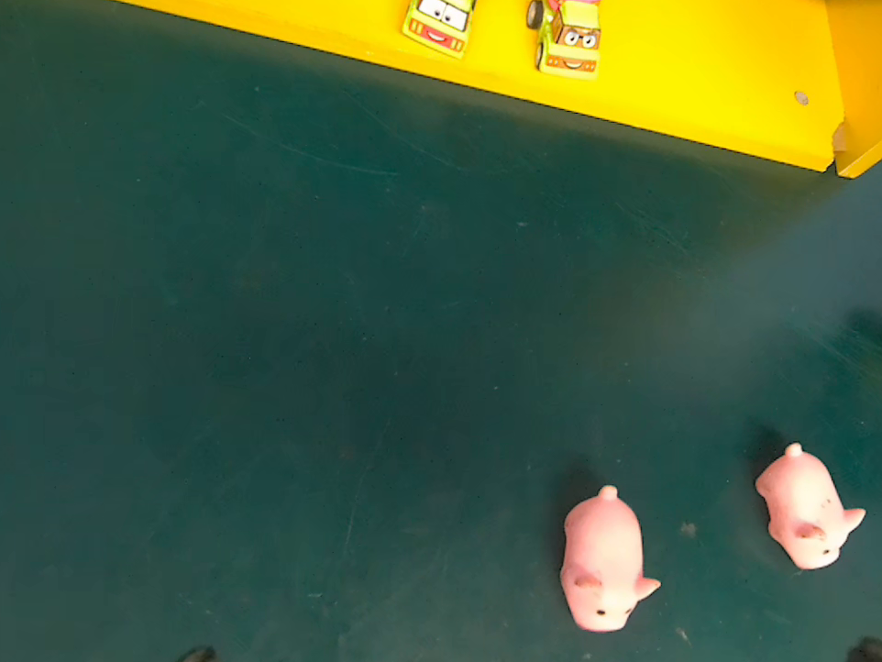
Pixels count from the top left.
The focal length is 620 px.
**Question:** Give your best guess for how wide the pink pig at x=601, y=561 is.
**Answer:** 3.1 centimetres, roughly.

**Question:** Need depth of the pink pig at x=601, y=561 from the camera.
**Answer:** I'd estimate 22.8 centimetres.

